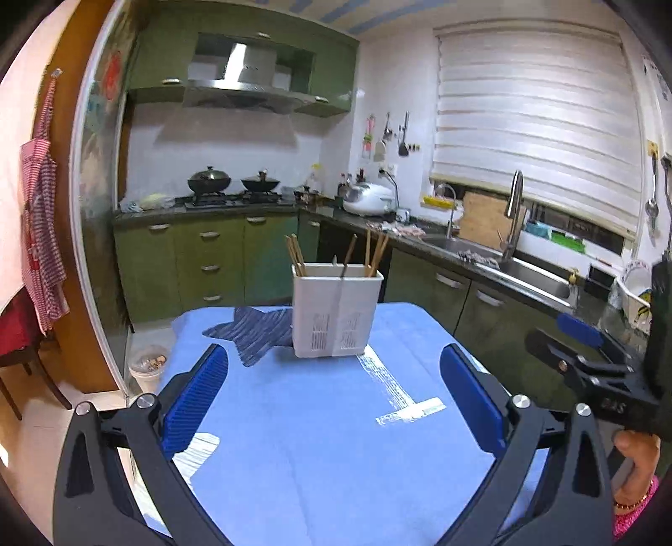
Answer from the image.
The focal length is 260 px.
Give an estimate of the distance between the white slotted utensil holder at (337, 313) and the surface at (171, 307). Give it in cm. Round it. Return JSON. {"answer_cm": 154}
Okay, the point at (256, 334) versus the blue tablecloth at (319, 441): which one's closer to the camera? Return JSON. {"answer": "blue tablecloth"}
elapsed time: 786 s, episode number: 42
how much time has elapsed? 786 s have elapsed.
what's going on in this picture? a gripper with blue-padded jaws is held over a blue-covered table with a white holder of chopsticks on it, in a kitchen with green cabinets.
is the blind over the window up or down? the blind is mostly pulled down.
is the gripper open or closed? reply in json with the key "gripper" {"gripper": "open"}
